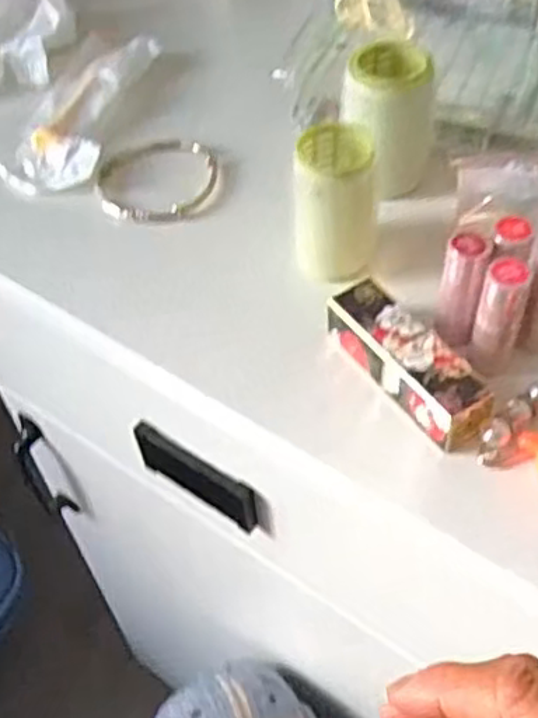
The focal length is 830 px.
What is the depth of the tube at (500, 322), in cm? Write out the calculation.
Edge pixels: (514, 257), (485, 374)
True size: about 4.7 cm
Size in pixels = sqrt((514 - 485)^2 + (374 - 257)^2) = 121 px
Distance = focal length * true size / size in pixels = 830 * 4.7 / 121 = 32.2 cm
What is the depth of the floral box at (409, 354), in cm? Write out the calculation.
Edge pixels: (333, 295), (480, 442)
True size: about 8.3 cm
Size in pixels = sqrt((480 - 333)^2 + (442 - 295)^2) = 208 px
Distance = focal length * true size / size in pixels = 830 * 8.3 / 208 = 33.1 cm
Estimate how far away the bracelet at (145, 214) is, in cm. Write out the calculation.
Edge pixels: (95, 181), (219, 181)
True size: about 6.3 cm
Size in pixels = 219 - 95 = 124 px
Distance = focal length * true size / size in pixels = 830 * 6.3 / 124 = 42.2 cm
